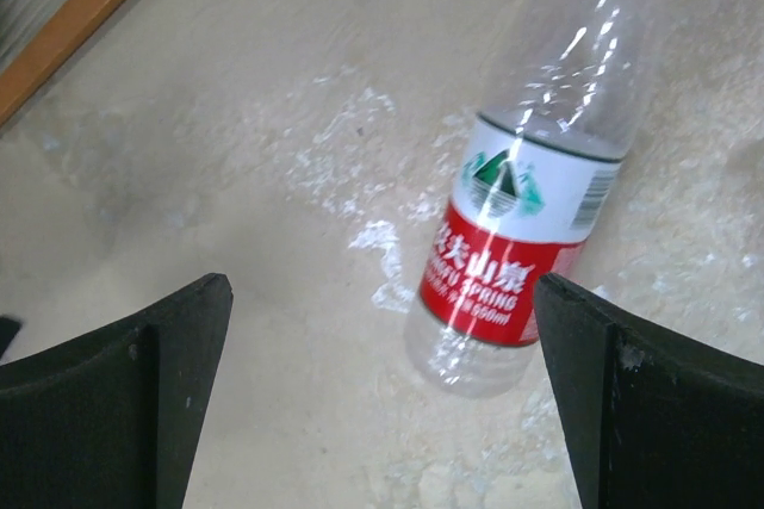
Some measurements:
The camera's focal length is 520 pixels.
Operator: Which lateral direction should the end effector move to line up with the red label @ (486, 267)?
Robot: right
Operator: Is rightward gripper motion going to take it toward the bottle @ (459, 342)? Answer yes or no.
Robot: Yes.
